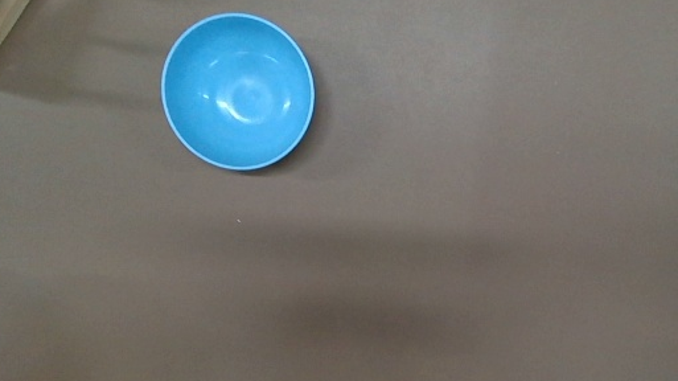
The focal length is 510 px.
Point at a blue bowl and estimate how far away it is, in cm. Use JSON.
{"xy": [237, 76], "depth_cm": 48.5}
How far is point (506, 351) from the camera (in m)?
0.552
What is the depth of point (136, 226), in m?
0.524
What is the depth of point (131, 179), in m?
0.514
